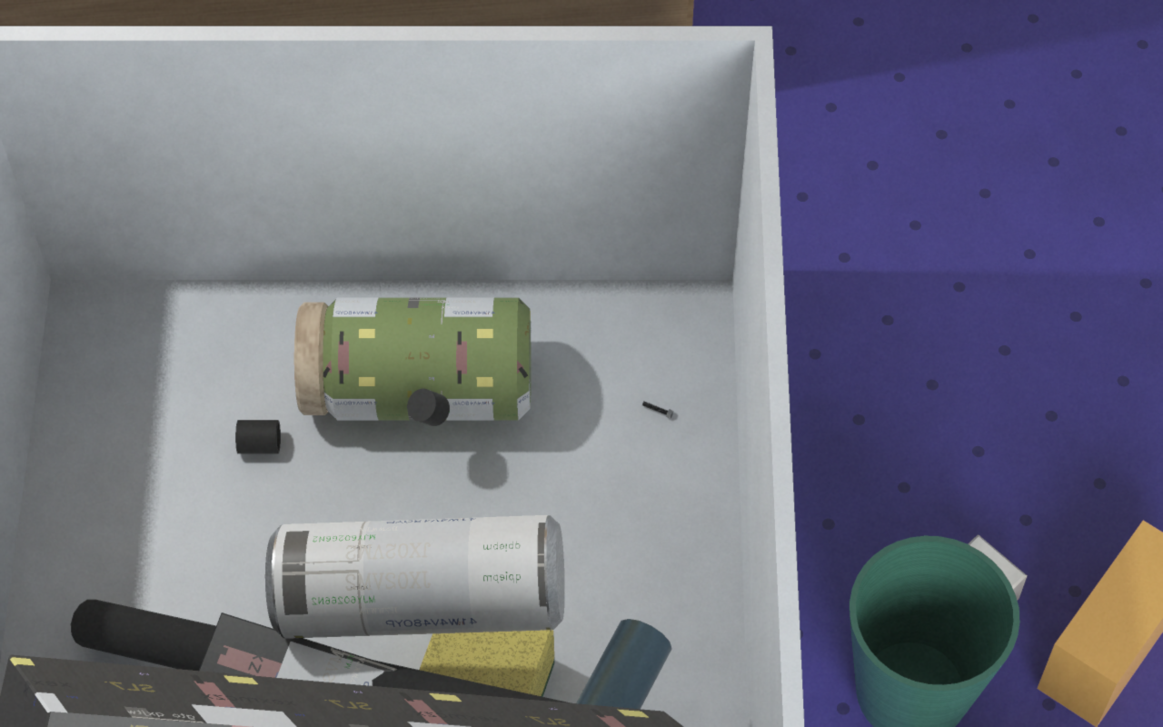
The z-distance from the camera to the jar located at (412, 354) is 1.3 metres.
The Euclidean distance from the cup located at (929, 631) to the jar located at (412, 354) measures 0.3 metres.
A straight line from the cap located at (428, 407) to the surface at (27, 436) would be 0.2 metres long.
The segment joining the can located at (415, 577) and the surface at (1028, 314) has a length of 0.4 metres.
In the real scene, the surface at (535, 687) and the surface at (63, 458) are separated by 0.3 metres, point to point.
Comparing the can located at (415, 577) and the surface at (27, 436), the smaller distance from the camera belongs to the can located at (415, 577).
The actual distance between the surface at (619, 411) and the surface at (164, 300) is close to 0.3 metres.
